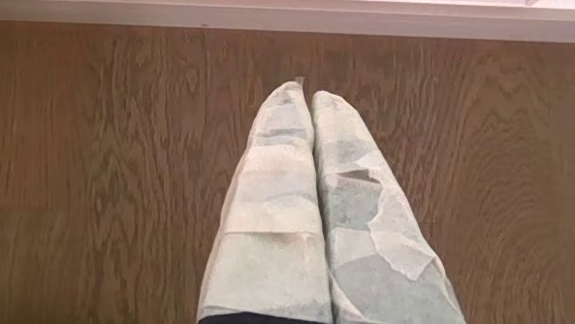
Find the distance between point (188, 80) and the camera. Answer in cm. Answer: 74.2cm
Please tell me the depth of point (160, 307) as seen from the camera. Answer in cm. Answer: 68.7cm
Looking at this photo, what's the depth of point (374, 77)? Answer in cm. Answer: 75.6cm
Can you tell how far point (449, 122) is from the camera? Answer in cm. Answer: 75.0cm
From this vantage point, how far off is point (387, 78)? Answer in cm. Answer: 75.7cm
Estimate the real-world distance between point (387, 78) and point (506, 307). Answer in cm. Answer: 29.2cm
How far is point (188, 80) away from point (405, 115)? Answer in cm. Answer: 26.1cm
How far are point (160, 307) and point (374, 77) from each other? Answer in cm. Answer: 36.3cm
